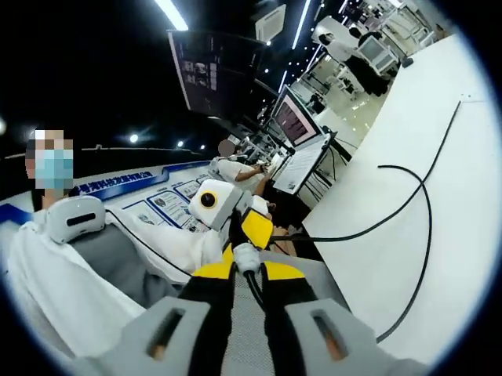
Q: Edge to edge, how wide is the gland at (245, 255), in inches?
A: 0.8 in
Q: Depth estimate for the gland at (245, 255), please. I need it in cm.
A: 11.8 cm
